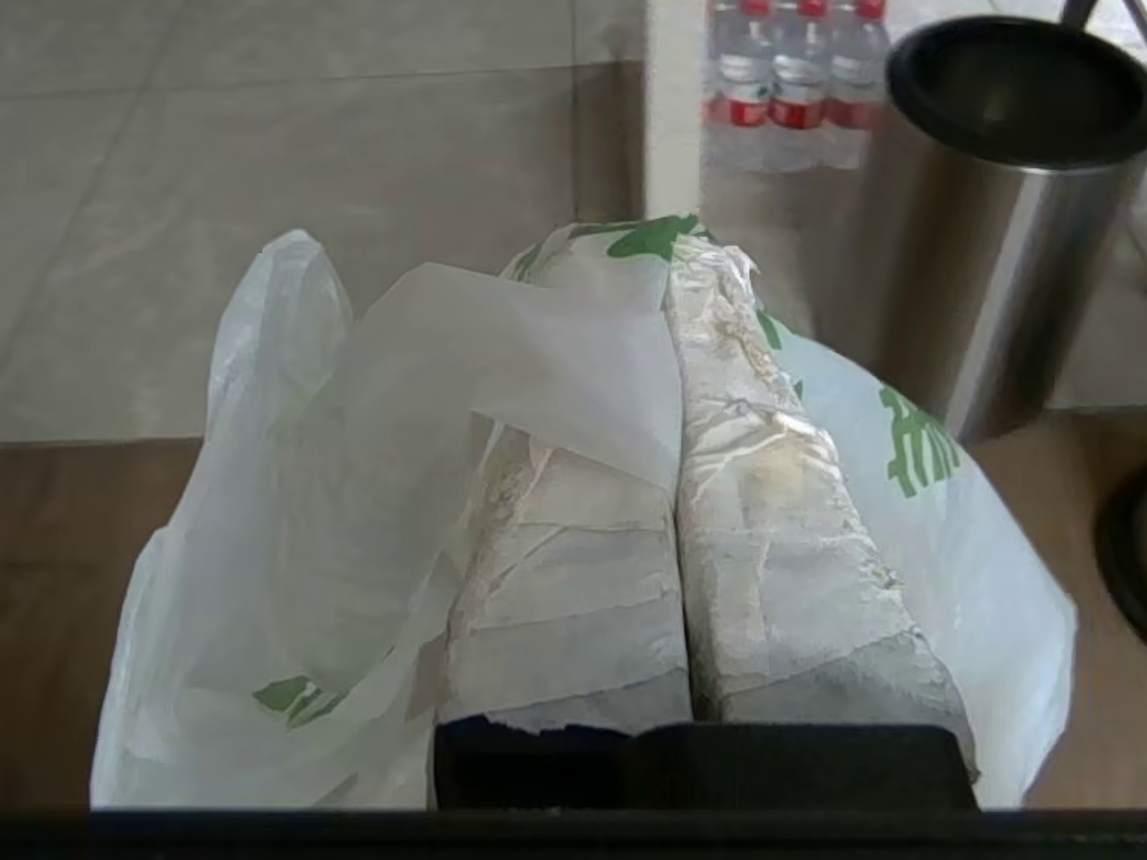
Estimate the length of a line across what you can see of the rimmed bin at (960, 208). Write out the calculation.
Physical span ≈ 19.8 cm
Edges: (862, 167), (1100, 268)
Span in pixels = √((1100 − 862)² + (268 − 167)²) = 259 px
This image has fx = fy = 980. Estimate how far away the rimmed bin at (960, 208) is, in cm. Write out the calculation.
Depth = focal length × physical span ÷ span in pixels = 980 × 19.8 ÷ 259 = 74.9 cm
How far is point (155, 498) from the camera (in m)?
0.90
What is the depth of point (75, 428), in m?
0.96
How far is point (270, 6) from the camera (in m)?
1.51
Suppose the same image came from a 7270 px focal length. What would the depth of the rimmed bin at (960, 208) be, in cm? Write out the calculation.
Depth = focal length × physical span ÷ span in pixels = 7270 × 19.8 ÷ 259 = 555.8 cm
